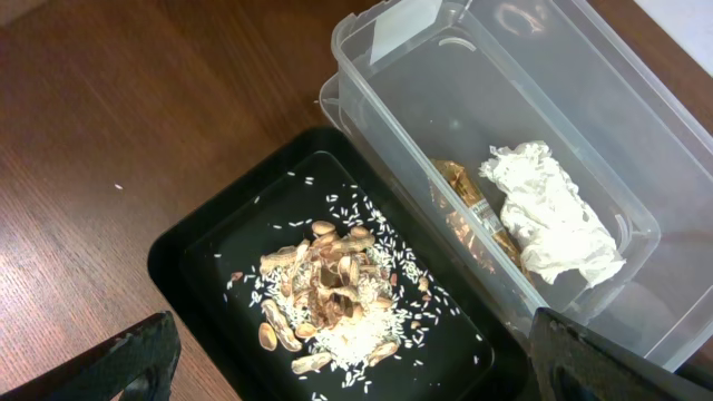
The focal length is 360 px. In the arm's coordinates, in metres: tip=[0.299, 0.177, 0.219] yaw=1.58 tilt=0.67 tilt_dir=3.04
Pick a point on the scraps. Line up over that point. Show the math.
Scraps: at (328, 292)
Going straight down, the gripper lands at: (332, 295)
Gap right in the image ≈ -0.004 m
Gap up in the image ≈ 0.003 m
Image right, in the arm's axes = (cos(yaw), sin(yaw)) = (cos(1.58), sin(1.58)) = (-0.009, 1.000)
Image up, in the arm's axes = (-sin(yaw), cos(yaw)) = (-1.000, -0.009)
Move = gap right × image right + gap up × image up = -0.004 × (-0.009, 1.000) + 0.003 × (-1.000, -0.009) = (-0.003, -0.004) m
New position = tip + move = (0.299, 0.177) + (-0.003, -0.004) = (0.296, 0.173) m
Length of the move = √((-0.003)² + (-0.004)²) = 0.005 m
Already lined up (within 0.02 m)? 0.005 < 0.02, so yes
